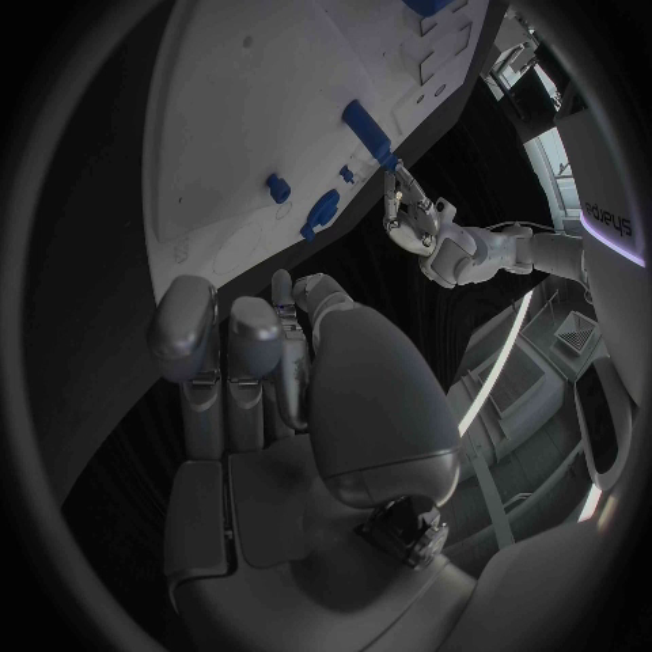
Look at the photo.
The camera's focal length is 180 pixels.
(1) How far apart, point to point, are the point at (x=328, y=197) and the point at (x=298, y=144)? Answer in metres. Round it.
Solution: approx. 0.16 m
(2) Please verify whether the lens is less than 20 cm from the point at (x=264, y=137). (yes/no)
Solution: yes
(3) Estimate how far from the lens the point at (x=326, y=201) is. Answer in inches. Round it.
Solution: approx. 10 in
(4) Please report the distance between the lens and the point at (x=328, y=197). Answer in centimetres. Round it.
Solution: approx. 25 cm
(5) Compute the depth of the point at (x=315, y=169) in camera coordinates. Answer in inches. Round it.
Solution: approx. 6 in
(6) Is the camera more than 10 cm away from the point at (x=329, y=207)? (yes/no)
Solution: yes
